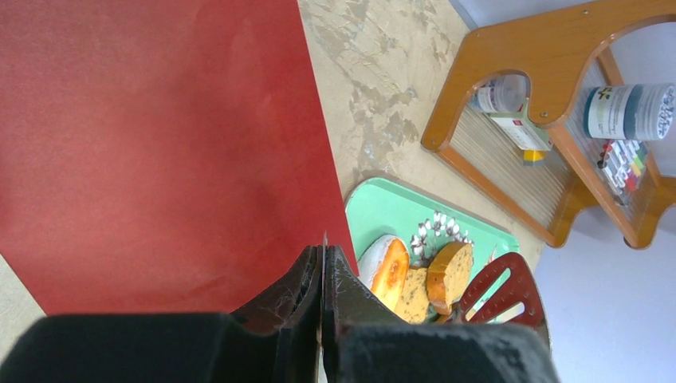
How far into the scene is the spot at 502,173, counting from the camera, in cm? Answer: 59.7 cm
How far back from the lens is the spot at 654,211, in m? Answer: 0.640 m
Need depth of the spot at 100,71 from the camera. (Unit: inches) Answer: 8.5 in
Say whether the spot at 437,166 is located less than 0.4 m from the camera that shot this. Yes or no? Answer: no
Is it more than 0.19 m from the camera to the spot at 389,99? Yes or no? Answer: yes
